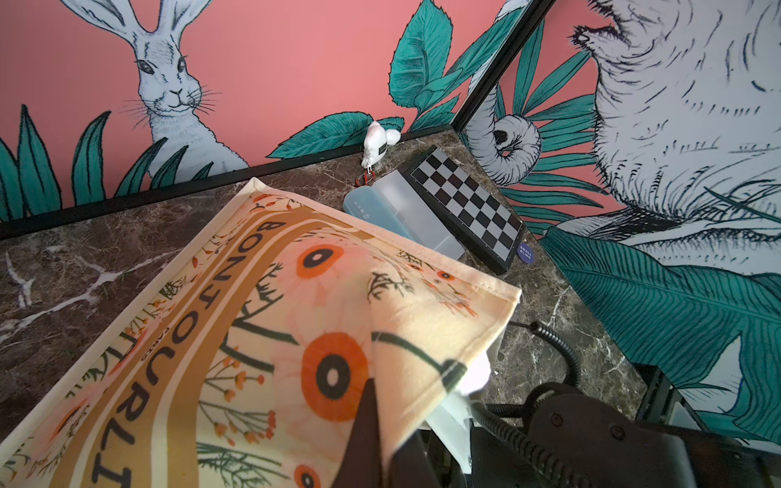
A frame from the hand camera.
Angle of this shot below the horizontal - 54°
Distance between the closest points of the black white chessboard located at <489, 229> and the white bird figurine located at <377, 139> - 5 centimetres
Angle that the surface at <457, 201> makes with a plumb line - 89°
